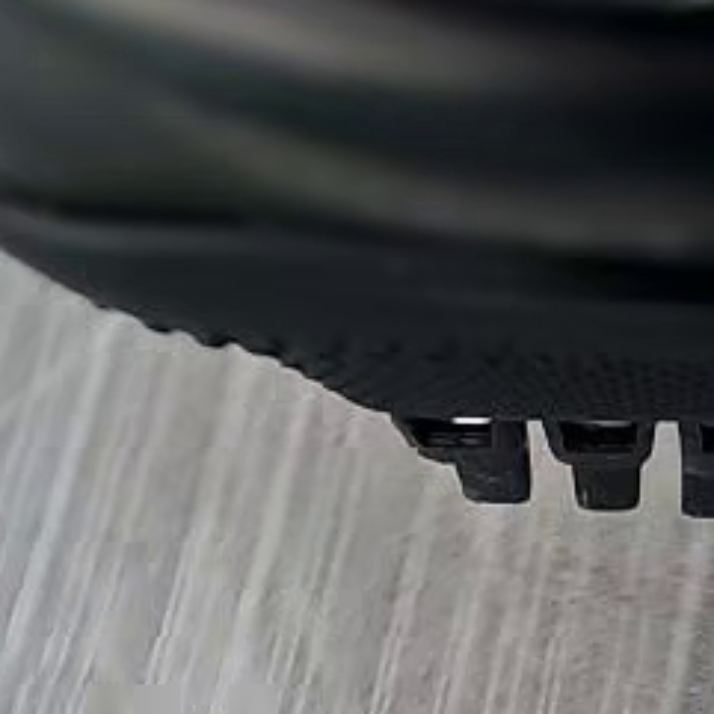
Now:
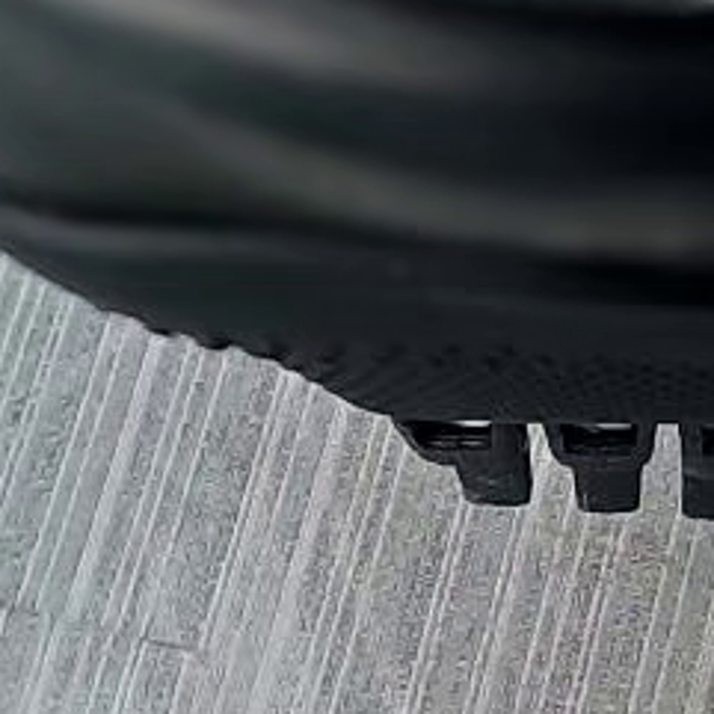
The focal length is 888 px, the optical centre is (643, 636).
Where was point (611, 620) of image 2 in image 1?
[572, 658]
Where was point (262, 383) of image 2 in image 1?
[209, 419]
